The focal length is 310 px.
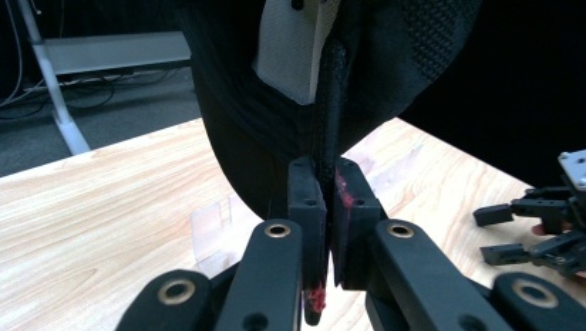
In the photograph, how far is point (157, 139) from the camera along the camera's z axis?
0.425m

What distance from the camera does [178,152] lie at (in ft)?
1.346

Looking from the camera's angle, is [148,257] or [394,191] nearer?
[148,257]

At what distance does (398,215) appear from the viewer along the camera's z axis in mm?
381

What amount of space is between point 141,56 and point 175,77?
494mm

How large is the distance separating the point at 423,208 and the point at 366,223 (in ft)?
1.168

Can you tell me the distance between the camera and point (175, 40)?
1629 millimetres

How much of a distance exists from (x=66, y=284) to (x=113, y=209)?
0.284ft

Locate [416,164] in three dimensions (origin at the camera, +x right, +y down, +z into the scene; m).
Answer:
(0.190, -0.002, 0.475)

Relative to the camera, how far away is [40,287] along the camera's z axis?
0.250 metres

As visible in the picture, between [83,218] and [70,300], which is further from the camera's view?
[83,218]

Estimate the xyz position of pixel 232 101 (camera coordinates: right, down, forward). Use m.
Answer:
(-0.026, -0.027, 0.129)

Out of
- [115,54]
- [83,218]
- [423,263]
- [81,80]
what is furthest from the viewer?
[81,80]

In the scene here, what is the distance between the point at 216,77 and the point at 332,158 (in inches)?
2.88

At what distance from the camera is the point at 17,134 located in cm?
137.8

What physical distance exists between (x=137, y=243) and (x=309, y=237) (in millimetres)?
273

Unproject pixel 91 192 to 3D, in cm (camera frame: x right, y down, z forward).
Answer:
(-22.2, 3.0, 33.5)

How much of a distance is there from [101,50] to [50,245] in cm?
144.9

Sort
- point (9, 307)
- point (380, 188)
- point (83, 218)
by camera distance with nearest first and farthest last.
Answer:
point (9, 307), point (83, 218), point (380, 188)

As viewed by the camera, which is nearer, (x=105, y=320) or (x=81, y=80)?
(x=105, y=320)

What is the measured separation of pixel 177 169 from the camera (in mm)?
385

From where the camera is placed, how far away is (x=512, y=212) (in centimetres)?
36.7

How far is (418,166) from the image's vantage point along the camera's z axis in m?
0.469
